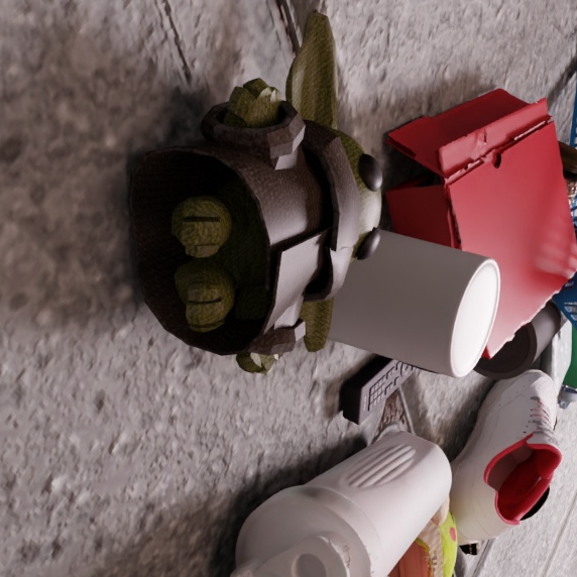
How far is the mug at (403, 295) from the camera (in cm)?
61.0
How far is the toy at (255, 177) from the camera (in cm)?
44.3
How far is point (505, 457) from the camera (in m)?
0.908
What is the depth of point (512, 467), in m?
1.052
